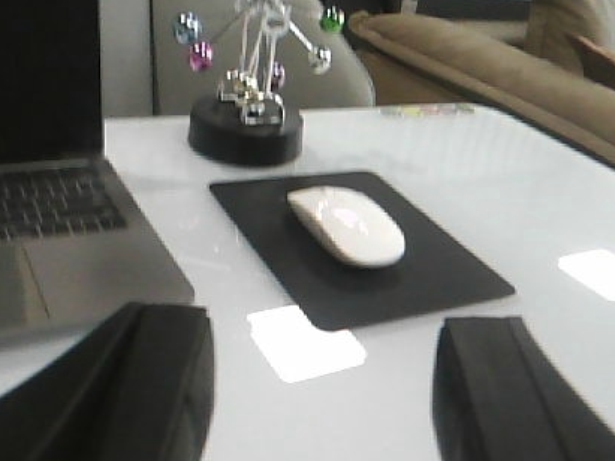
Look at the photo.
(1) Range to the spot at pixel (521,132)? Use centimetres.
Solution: 84.1 cm.
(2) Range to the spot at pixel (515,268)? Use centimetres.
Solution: 55.5 cm.
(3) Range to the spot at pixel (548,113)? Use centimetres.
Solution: 125.3 cm.
